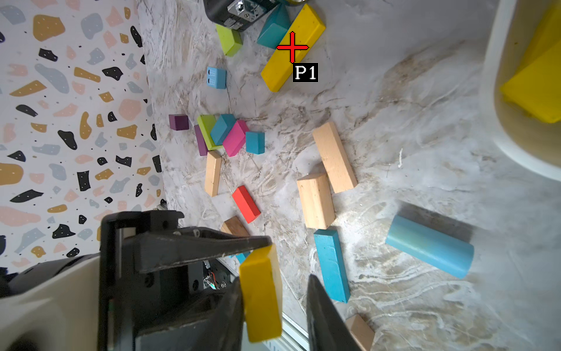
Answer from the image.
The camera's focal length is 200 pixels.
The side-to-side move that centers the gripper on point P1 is 0.017 m right.
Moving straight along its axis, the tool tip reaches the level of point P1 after 0.202 m.
